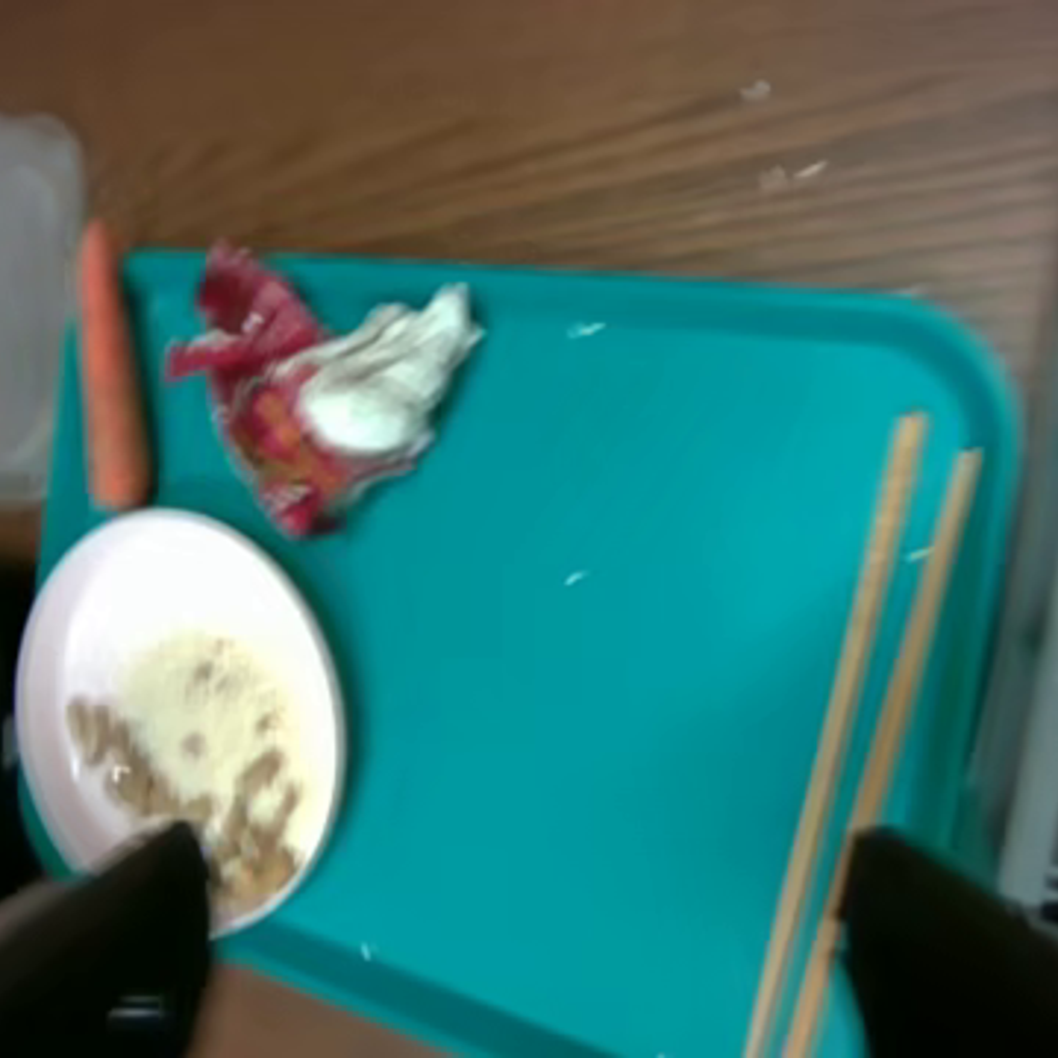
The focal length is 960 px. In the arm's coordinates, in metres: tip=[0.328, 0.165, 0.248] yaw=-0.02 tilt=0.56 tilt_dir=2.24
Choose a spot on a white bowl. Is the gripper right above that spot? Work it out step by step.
White bowl: at (166, 574)
Going straight down, the gripper lands at: (800, 622)
Gap right in the image ≈ -0.275 m
Gap up in the image ≈ 0.009 m
Image right, in the arm's axes = (cos(yaw), sin(yaw)) = (cos(-0.02), sin(-0.02)) = (1.000, -0.020)
Image up, in the arm's axes = (-sin(yaw), cos(yaw)) = (0.020, 1.000)
Move = gap right × image right + gap up × image up = -0.275 × (1.000, -0.020) + 0.009 × (0.020, 1.000) = (-0.275, 0.014) m
Target = tip + move = (0.328, 0.165) + (-0.275, 0.014) = (0.053, 0.179) m
Distance to move = √((-0.275)² + 0.014²) = 0.275 m
Lined up (within 0.02 m)? 0.275 ≥ 0.02, so no
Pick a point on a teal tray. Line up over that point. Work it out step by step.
Teal tray: at (577, 589)
Going straight down, the gripper lands at: (800, 622)
Gap right in the image ≈ -0.083 m
Gap up in the image ≈ 0.009 m
Image right, in the arm's axes = (cos(yaw), sin(yaw)) = (cos(-0.02), sin(-0.02)) = (1.000, -0.020)
Image up, in the arm's axes = (-sin(yaw), cos(yaw)) = (0.020, 1.000)
Move = gap right × image right + gap up × image up = -0.083 × (1.000, -0.020) + 0.009 × (0.020, 1.000) = (-0.083, 0.011) m
Target = tip + move = (0.328, 0.165) + (-0.083, 0.011) = (0.245, 0.176) m
Distance to move = √((-0.083)² + 0.011²) = 0.084 m
Already lined up (within 0.02 m)? 0.084 ≥ 0.02, so no
